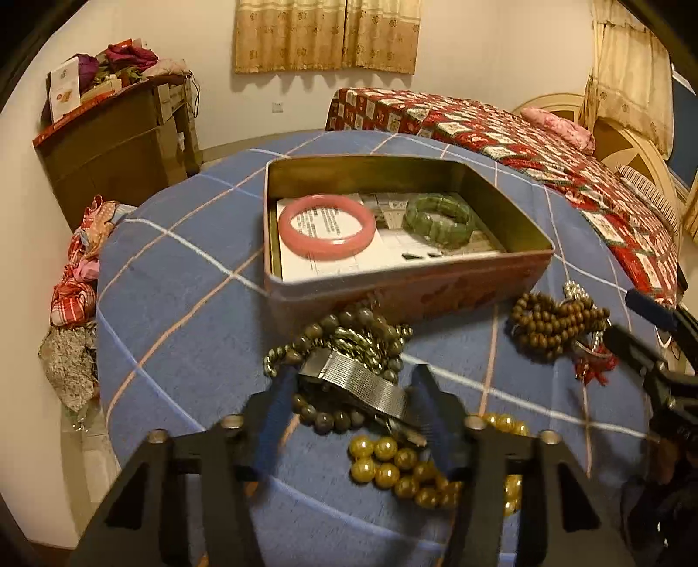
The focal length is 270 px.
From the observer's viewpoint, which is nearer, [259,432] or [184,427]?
[259,432]

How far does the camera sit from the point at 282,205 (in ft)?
0.733

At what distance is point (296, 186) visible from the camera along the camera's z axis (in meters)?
0.226

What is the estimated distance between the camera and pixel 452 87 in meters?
1.926

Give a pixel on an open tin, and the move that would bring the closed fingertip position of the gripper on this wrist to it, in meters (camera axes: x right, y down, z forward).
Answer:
(405, 284), offset (0.027, -0.043, 0.001)

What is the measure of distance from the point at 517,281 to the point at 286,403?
0.164 metres

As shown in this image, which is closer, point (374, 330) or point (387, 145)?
point (374, 330)

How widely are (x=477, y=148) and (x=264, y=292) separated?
2.025 ft

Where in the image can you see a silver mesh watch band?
[358,384]

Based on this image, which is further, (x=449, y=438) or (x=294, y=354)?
(x=294, y=354)

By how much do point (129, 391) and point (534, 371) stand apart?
9.65 inches

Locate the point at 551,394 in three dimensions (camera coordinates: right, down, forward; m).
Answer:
(0.129, 0.061, 0.131)

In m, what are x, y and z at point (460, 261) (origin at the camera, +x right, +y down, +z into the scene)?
(0.057, -0.020, 0.130)

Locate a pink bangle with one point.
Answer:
(327, 227)

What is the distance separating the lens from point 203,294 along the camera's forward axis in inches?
6.15

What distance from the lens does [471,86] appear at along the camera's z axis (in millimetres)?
1946

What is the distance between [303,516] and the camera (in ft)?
0.274

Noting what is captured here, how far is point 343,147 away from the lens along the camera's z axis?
1.088 ft

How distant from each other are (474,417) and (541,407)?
9.6 cm

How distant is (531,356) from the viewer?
149 mm

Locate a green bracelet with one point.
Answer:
(438, 217)
